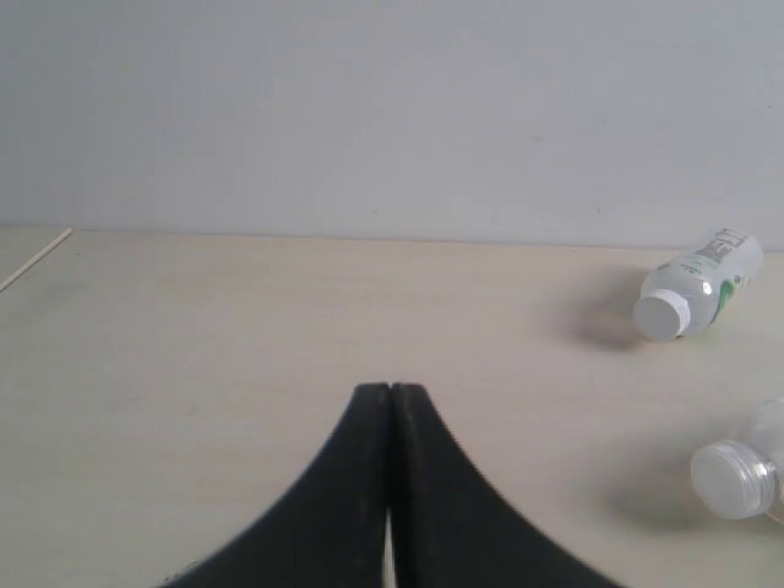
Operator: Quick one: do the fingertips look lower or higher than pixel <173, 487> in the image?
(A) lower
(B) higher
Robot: B
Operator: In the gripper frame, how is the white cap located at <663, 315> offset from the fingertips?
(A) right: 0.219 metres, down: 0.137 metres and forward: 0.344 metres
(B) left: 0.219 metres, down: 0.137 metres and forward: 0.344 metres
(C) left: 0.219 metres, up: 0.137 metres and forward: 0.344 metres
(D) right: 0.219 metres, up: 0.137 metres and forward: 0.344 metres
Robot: A
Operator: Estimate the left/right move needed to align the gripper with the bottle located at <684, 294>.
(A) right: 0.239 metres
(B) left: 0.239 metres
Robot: A
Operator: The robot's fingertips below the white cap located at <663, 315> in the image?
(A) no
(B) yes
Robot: B
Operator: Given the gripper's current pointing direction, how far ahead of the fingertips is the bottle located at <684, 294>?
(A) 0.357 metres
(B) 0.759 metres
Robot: A
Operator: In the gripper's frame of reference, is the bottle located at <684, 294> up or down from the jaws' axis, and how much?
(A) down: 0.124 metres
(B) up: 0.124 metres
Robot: A
